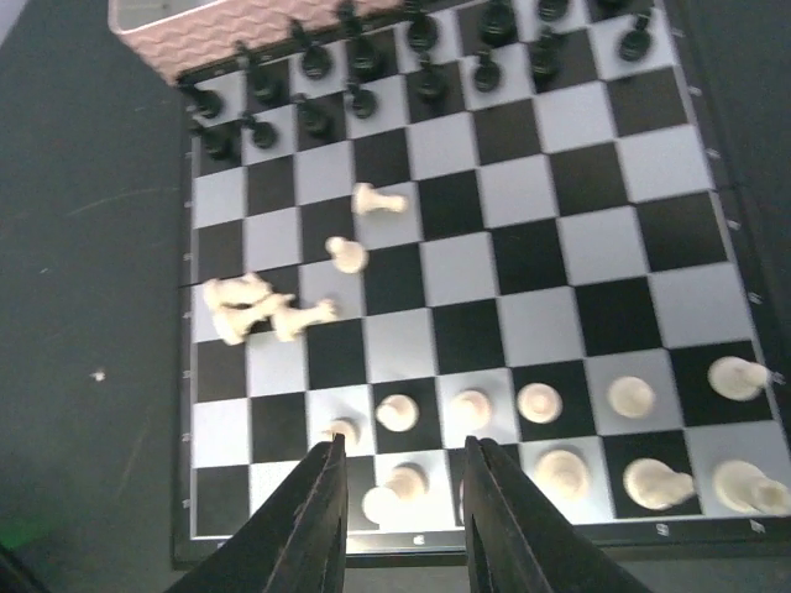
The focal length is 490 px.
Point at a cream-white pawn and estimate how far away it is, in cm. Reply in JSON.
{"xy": [737, 379], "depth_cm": 17.7}
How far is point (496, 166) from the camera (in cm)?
23.0
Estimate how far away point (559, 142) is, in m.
0.23
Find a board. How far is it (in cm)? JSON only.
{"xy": [570, 252], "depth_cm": 21.2}
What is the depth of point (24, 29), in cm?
37.9
